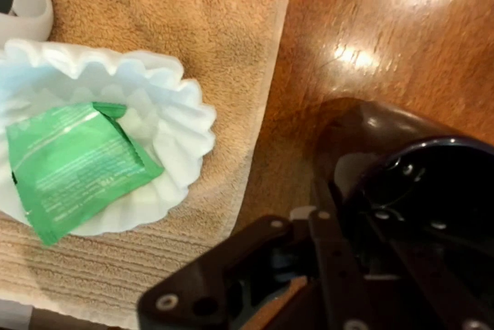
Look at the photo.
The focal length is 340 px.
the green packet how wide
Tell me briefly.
I'd estimate 3.2 in.

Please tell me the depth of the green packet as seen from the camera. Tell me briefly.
It's roughly 8.8 in from the lens.

